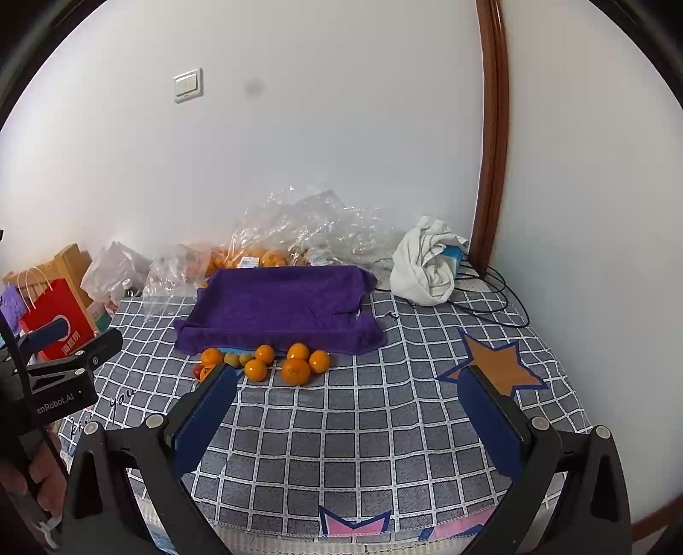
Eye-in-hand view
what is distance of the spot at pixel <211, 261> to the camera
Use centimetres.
62.9
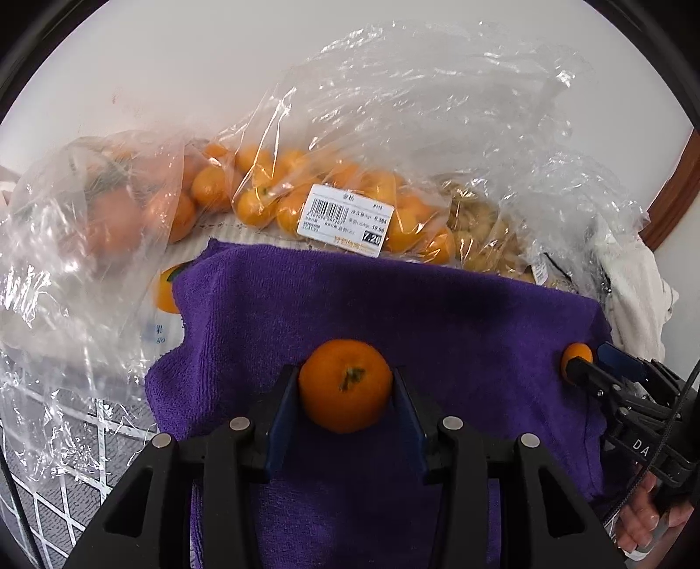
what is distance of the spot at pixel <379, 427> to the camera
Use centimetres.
12.7
